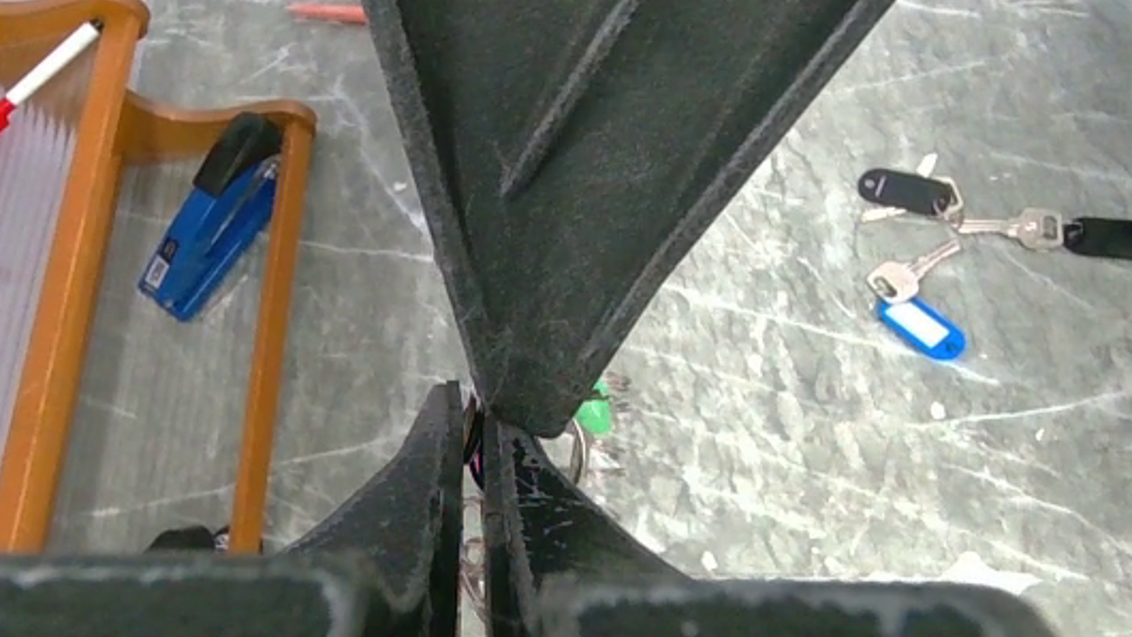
Poking the blue stapler so it moves away from the image's vertical centre line: left or right side?
A: left
B: right

B: right

To move the blue stapler off the picture by the shortest route, should it be slid right or left?
A: right
B: left

B: left

